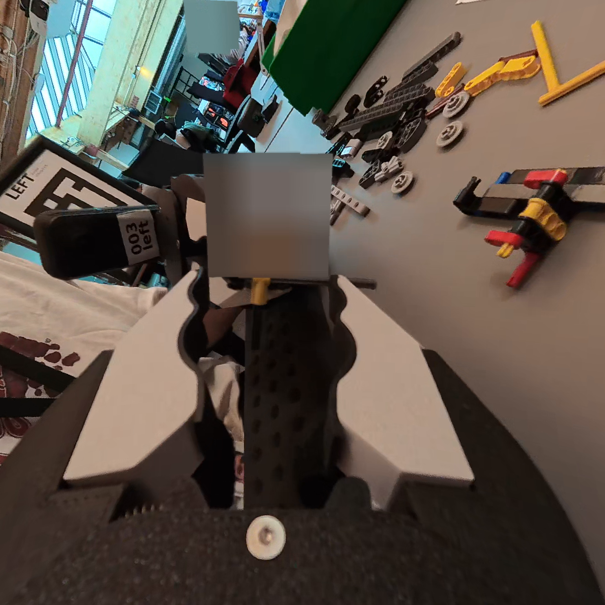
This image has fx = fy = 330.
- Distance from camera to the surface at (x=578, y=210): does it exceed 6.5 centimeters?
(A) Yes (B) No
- (A) Yes
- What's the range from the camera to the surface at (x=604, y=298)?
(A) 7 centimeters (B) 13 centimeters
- (B) 13 centimeters
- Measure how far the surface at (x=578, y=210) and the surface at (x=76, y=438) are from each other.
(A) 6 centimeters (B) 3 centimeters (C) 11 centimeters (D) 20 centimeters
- (D) 20 centimeters
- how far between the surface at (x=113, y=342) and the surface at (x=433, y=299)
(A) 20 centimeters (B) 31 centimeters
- (B) 31 centimeters
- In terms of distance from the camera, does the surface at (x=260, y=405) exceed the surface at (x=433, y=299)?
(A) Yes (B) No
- (A) Yes
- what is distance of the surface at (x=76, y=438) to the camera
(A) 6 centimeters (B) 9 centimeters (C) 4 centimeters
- (A) 6 centimeters
